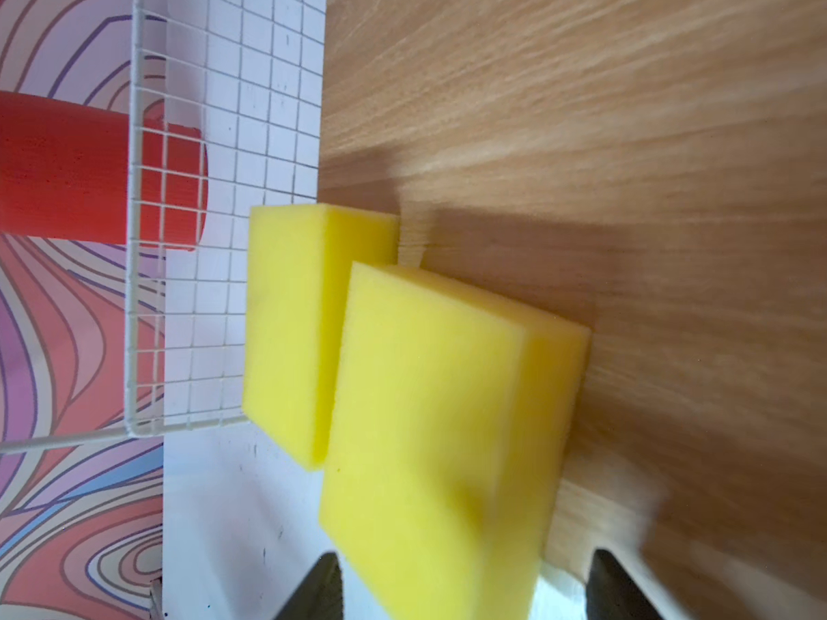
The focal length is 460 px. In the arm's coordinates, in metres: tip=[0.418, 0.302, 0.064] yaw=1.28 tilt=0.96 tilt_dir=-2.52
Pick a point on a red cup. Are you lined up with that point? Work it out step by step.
Red cup: at (39, 168)
Spot straight below the gripper: (481, 564)
Offset right in the picture: about -0.359 m
Offset up in the picture: about 0.163 m
Picture right, in the arm's axes = (cos(yaw), sin(yaw)) = (cos(1.28), sin(1.28)) = (0.287, 0.958)
Picture up, in the arm's axes = (-sin(yaw), cos(yaw)) = (-0.958, 0.287)
Move = offset right * picture right + offset up * picture up = -0.359 * (0.287, 0.958) + 0.163 * (-0.958, 0.287) = (-0.259, -0.297) m
Target = tip + move = (0.418, 0.302) + (-0.259, -0.297) = (0.159, 0.005) m
Distance to move = sqrt((-0.259)^2 + (-0.297)^2) = 0.394 m
Lined up (within 0.02 m)? 0.394 >= 0.02, so no
